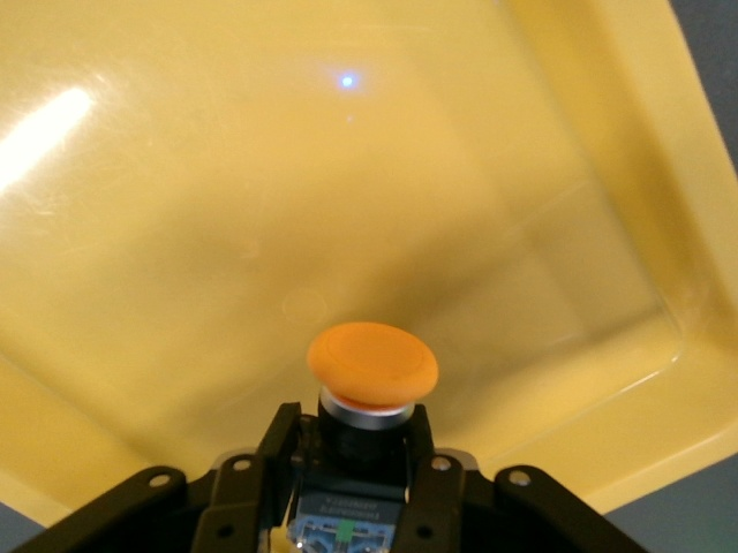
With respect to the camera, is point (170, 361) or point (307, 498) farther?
point (170, 361)

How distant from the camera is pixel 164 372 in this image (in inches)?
6.92

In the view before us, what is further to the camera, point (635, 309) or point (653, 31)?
point (635, 309)

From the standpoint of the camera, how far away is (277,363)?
0.175m

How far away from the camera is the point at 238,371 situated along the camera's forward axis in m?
0.176

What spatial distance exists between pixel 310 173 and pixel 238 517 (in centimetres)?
9.8

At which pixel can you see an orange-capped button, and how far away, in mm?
[371,363], 124 mm

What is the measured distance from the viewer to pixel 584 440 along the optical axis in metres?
0.187

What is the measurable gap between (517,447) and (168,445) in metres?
0.153

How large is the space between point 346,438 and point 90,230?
0.110 m

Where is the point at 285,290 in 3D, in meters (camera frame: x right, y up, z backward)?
(-0.031, -0.005, -0.161)

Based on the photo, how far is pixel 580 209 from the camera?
15.1 centimetres

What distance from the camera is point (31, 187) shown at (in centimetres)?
14.3

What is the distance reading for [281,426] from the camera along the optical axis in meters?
0.143

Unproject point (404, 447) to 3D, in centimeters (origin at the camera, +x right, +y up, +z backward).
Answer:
(0.9, -4.9, -13.0)

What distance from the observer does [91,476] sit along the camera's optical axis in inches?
7.05

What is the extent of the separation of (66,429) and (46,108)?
12.4 cm

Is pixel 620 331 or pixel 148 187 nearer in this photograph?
pixel 148 187
